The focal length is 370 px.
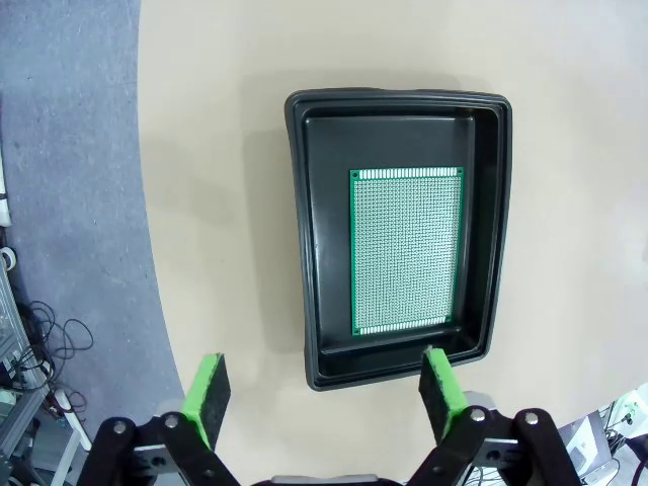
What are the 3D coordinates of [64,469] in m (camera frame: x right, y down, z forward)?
(-1.112, 0.948, 1.056)

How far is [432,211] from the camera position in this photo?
0.782 ft

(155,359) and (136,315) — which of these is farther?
(155,359)

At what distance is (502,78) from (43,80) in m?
1.239

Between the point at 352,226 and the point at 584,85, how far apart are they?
23.2 cm

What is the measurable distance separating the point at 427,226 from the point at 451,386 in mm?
152

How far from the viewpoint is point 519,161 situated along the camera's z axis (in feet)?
0.782

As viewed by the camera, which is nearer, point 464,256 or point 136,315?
point 464,256

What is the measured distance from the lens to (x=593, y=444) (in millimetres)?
542

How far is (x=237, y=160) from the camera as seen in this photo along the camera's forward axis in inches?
8.30

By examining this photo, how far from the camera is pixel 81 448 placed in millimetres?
1307

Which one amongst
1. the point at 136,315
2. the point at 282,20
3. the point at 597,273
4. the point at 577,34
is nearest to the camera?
the point at 282,20

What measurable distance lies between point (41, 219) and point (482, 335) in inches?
50.77

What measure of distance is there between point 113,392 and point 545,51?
1625 mm

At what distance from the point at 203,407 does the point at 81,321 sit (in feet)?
4.373

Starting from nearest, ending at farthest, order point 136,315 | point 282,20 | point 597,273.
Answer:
point 282,20 < point 597,273 < point 136,315

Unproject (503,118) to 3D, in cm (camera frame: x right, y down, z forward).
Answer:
(11.1, -8.0, 19.6)

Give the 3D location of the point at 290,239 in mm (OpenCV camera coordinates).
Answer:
(-22, -5, 233)

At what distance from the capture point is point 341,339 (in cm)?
26.0

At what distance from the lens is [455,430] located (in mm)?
82

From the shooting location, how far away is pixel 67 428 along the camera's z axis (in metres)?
1.274

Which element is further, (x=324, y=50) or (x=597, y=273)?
(x=597, y=273)

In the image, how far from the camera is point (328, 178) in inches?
8.63
